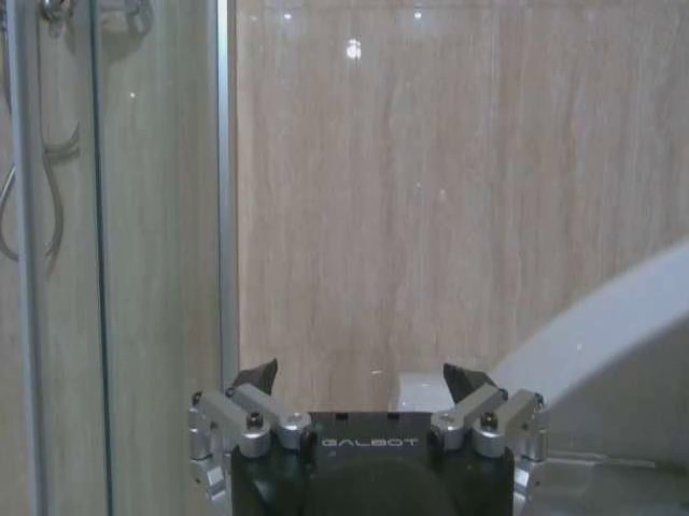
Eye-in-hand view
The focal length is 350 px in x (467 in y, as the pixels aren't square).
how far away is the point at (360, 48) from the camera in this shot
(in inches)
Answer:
approx. 31.3 inches
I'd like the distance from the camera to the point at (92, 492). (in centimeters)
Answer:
approx. 48.6 centimeters
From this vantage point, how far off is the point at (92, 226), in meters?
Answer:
approx. 0.437 meters
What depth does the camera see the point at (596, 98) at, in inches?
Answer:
approx. 30.5 inches
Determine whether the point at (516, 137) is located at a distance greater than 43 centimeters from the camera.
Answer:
yes
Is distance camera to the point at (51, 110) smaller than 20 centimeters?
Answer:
no
